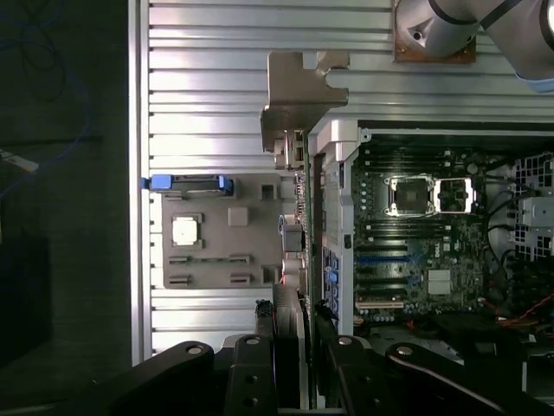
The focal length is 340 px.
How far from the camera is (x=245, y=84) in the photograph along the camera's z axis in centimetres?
63.3

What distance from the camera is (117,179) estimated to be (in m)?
1.46

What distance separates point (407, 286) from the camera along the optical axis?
2.059ft

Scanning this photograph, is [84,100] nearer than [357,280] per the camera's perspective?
No

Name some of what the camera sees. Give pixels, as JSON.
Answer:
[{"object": "gpu", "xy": [293, 226]}]

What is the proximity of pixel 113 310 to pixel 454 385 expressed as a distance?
1.63 m

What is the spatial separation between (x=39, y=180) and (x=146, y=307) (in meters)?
1.18

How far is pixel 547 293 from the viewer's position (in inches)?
21.97

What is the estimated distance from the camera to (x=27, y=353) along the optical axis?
4.814 ft

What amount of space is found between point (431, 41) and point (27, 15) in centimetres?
169.1

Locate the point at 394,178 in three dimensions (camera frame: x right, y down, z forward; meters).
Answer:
(0.216, -0.062, 0.622)

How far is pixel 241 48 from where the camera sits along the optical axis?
0.63 meters

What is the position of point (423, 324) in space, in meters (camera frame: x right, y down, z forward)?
(0.258, 0.197, 0.593)

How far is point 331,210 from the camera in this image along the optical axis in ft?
1.75

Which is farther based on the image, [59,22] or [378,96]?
[59,22]

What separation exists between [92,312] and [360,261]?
1326 millimetres

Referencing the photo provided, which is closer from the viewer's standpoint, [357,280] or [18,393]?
[357,280]

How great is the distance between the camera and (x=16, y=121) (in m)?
1.45
